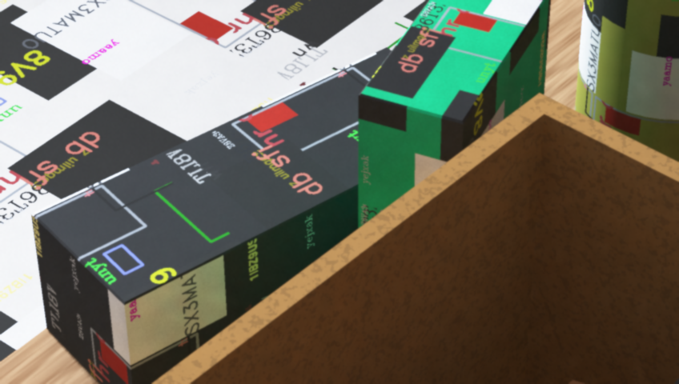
Operator: From the camera, how far is the box at <201, 230>?
Robot: 0.850 m.
Operator: From the camera, how far is the point at <449, 346>?
Robot: 0.766 m.
Operator: From the camera, how far is the point at <164, 194>?
Robot: 0.868 m.
Operator: From the camera, how far is the point at <523, 79>?
Robot: 0.797 m.
Operator: From the camera, how far is the point at <563, 92>?
Robot: 1.033 m.
